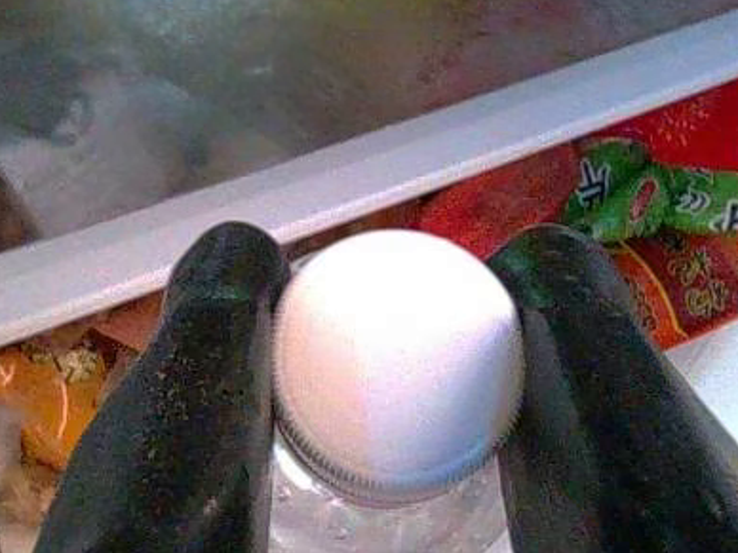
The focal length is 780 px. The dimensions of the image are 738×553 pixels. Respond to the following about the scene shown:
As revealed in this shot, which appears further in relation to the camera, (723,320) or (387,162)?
(723,320)

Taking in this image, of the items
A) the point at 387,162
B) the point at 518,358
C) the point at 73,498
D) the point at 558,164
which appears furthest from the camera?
the point at 558,164

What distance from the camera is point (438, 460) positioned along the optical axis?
8.0cm

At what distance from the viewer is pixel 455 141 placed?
341mm

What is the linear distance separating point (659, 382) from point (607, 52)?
346 mm

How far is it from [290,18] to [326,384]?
1.191 ft

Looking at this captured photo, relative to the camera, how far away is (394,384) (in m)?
0.082

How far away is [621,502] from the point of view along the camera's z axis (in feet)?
0.209

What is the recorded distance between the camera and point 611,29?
1.295ft

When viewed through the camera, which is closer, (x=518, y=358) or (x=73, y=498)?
(x=73, y=498)

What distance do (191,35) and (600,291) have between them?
0.361 meters

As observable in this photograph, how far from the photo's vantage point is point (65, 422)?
16.04 inches

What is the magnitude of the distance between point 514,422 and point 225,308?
0.109ft

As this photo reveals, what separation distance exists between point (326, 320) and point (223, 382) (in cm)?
1.7

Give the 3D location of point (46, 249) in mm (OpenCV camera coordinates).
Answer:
(-122, -10, 287)

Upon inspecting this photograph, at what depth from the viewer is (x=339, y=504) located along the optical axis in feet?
0.303

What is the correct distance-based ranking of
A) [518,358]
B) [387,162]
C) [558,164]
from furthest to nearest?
[558,164] > [387,162] > [518,358]

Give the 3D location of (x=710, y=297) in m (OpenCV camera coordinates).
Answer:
(0.218, 0.013, 0.508)

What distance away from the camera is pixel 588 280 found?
8.7cm

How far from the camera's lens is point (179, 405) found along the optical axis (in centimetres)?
6.7

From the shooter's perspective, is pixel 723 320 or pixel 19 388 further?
pixel 723 320

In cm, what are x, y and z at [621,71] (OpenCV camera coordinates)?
(12.1, -9.9, 37.1)
